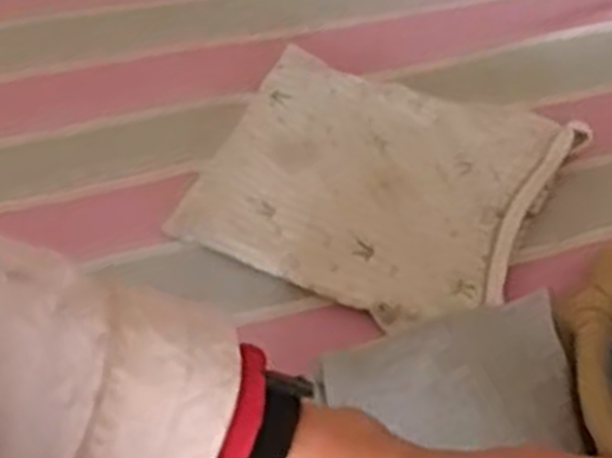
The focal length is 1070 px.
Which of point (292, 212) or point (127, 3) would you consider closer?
point (292, 212)

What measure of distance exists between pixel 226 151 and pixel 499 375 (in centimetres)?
27.2

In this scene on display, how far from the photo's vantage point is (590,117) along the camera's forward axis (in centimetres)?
73.5

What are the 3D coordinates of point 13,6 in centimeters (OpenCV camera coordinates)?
(-23.8, -18.2, 87.9)

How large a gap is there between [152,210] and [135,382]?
1.148 feet

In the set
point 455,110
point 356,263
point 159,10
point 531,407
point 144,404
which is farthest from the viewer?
point 159,10

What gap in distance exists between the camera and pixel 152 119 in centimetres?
77.4

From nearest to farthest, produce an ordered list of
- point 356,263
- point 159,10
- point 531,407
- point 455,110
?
point 531,407, point 356,263, point 455,110, point 159,10

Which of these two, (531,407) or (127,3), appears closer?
(531,407)

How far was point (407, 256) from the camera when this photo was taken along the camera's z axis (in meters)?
0.657

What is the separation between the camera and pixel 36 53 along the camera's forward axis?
0.846m

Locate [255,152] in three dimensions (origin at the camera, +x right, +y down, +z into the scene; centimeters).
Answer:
(-3.3, -5.2, 71.9)

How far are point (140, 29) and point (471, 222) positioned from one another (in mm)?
340

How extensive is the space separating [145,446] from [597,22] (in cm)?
56.7

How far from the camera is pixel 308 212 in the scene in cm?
68.4

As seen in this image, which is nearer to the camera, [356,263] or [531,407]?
[531,407]

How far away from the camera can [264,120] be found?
73.5cm

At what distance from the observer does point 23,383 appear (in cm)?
36.0

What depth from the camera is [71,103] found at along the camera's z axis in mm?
795

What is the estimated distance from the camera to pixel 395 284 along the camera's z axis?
0.650 m

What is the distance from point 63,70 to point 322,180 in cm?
25.2

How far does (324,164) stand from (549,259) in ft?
0.529

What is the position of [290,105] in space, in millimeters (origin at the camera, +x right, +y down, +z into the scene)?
(-11, -87, 744)
